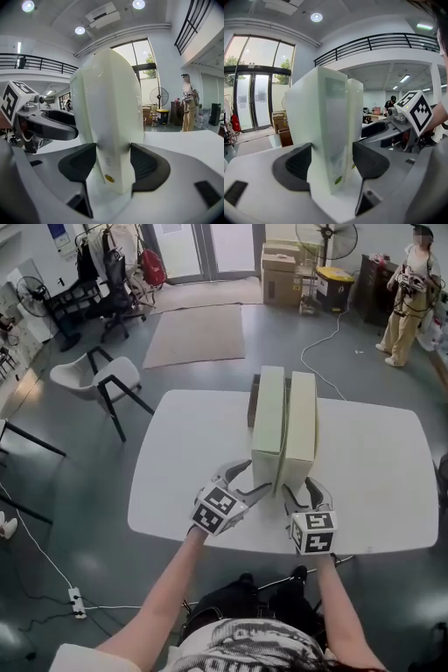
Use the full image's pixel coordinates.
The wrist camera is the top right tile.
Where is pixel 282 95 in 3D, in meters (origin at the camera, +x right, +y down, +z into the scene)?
(-2.470, -0.760, 2.447)

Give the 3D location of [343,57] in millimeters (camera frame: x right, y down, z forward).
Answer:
(348, -2382, 2378)

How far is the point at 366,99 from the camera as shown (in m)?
6.894

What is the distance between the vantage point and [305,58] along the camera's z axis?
9.292 feet

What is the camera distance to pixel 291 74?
8.279 ft

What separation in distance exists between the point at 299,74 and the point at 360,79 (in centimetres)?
375.5

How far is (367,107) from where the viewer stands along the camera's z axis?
6.992 meters

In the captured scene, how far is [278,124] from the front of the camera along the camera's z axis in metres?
1.803

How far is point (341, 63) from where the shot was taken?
227.9 cm

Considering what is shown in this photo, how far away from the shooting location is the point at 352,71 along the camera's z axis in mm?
2974

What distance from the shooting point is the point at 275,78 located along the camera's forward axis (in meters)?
2.055

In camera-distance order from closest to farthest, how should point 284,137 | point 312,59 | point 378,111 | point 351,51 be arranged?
1. point 284,137
2. point 351,51
3. point 312,59
4. point 378,111

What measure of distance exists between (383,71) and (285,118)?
4.829 metres

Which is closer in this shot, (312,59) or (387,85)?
(312,59)

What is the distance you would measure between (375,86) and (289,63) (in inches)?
252.05

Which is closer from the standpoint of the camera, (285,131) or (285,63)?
(285,131)

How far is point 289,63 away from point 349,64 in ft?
9.708
